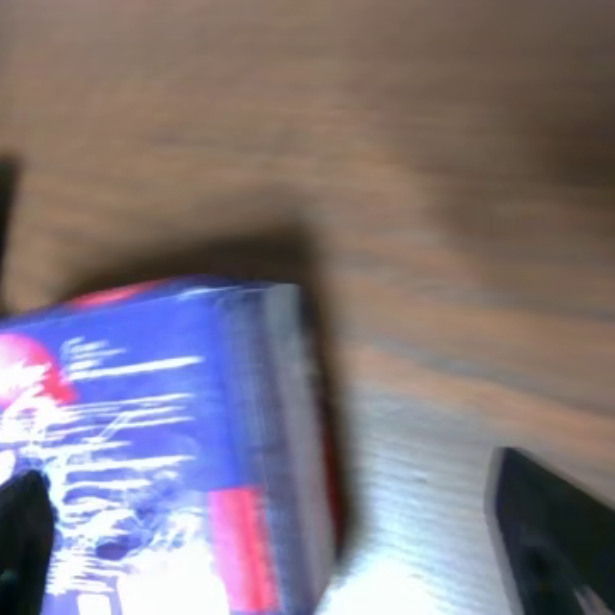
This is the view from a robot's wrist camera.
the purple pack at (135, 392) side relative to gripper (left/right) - Left.
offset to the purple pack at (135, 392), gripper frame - 1.5 inches left / 1.0 inches down / 2.9 inches forward.
